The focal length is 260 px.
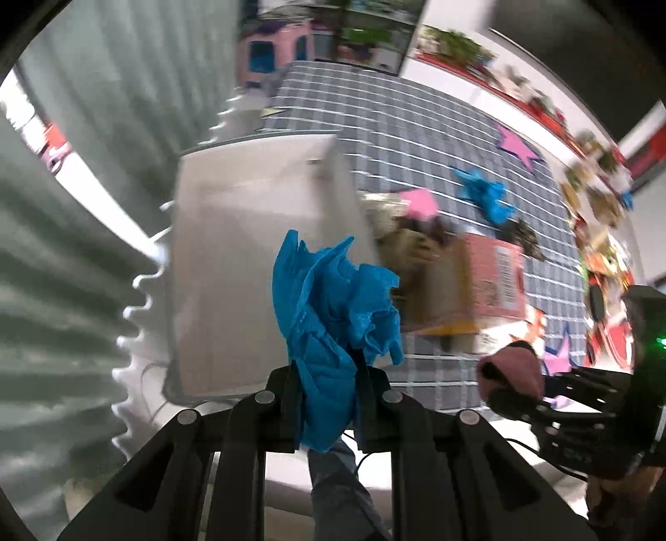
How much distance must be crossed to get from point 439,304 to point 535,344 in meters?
0.20

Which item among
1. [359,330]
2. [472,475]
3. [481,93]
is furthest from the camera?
[481,93]

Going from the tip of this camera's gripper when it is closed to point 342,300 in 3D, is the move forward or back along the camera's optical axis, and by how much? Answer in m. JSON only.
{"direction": "back", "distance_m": 0.038}

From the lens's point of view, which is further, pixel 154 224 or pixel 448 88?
pixel 448 88

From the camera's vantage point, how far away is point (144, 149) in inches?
23.23

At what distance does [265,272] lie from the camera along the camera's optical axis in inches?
12.53

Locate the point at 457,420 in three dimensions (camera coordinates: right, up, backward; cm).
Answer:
(4.1, -4.2, -6.4)

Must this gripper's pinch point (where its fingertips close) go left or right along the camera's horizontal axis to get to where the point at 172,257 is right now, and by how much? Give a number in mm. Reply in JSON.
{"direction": "left", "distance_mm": 146}

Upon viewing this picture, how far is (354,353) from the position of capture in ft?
0.30

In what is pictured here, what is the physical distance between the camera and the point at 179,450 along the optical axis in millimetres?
50

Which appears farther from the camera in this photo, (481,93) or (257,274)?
(481,93)

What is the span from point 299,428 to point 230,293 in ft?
0.86

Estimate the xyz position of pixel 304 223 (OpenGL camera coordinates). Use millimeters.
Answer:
(-31, 82, -344)

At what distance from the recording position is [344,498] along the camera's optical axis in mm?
338

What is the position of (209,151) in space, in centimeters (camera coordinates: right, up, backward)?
(-14.1, 15.9, -25.4)

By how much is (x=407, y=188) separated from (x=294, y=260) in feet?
1.17

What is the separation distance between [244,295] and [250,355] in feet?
0.24

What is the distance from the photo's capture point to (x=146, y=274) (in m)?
0.81

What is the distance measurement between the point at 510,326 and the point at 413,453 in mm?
316

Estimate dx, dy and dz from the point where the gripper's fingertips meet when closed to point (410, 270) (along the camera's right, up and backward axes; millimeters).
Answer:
(95, 49, -150)

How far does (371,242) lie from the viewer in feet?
0.82

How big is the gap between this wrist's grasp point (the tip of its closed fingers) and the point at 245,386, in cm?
17.5

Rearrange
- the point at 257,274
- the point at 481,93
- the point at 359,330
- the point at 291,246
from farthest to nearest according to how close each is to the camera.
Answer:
the point at 481,93
the point at 257,274
the point at 291,246
the point at 359,330

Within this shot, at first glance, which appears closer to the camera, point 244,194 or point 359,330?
point 359,330

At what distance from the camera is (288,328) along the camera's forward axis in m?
0.09

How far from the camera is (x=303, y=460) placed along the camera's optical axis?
708 mm

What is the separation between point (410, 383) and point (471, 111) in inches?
27.61
